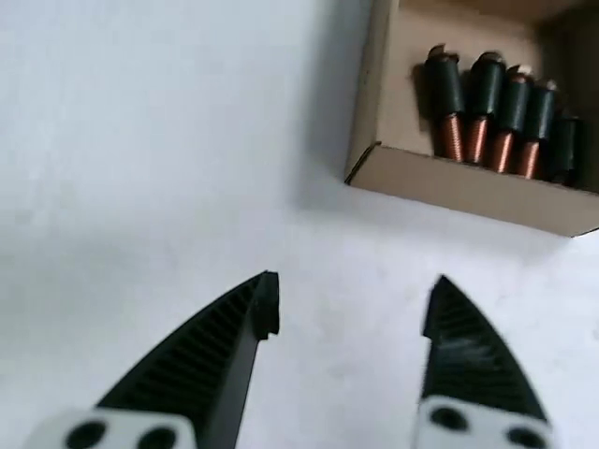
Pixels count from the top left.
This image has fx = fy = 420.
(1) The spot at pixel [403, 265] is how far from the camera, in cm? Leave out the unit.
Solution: 23.2
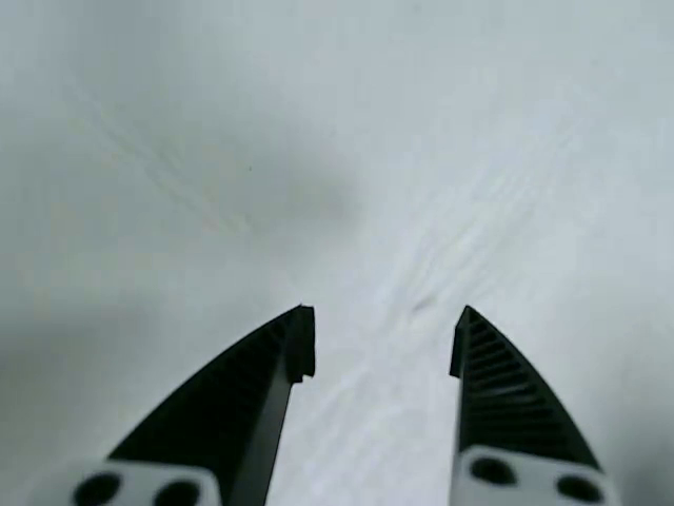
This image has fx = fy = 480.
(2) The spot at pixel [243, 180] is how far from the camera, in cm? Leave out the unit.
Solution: 16.7
